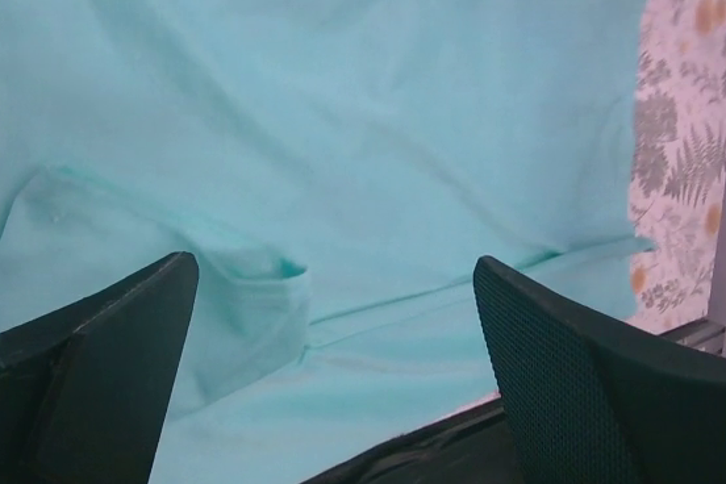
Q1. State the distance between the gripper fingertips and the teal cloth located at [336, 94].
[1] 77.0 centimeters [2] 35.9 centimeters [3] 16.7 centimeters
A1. 3

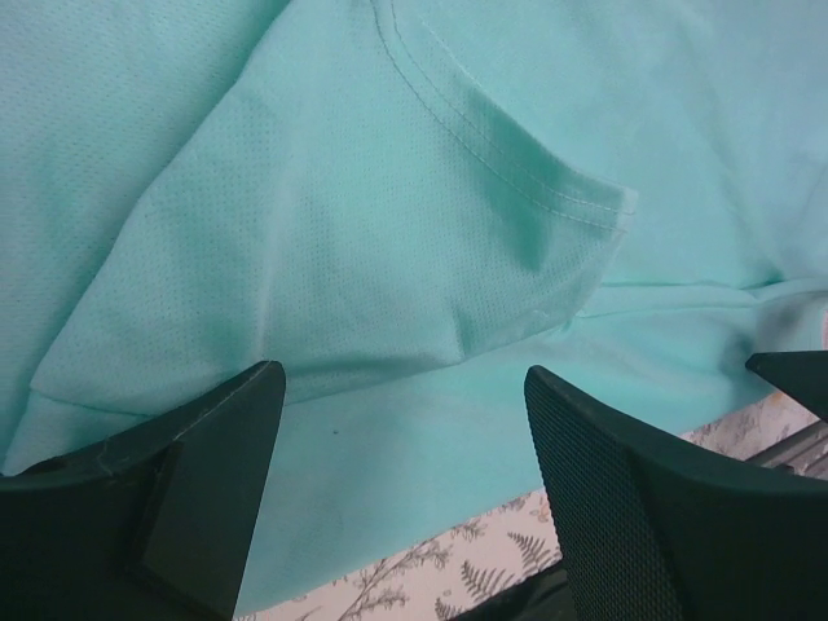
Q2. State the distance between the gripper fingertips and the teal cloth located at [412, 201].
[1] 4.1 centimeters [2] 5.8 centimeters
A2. 2

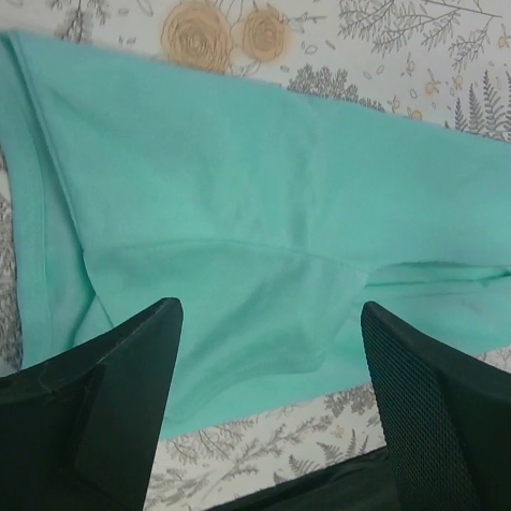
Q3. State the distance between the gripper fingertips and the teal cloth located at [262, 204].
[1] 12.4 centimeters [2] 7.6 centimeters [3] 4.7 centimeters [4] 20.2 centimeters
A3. 1

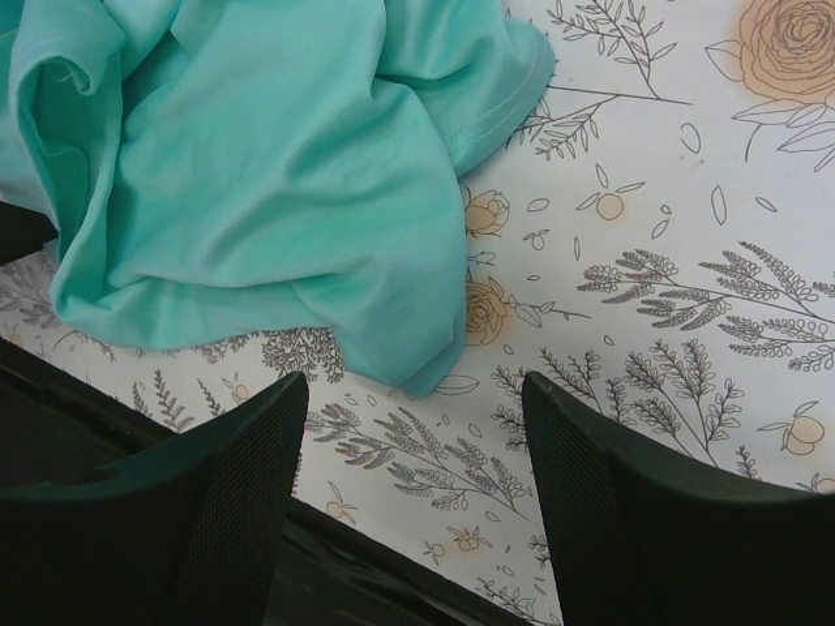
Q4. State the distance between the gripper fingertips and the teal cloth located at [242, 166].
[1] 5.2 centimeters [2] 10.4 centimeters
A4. 2

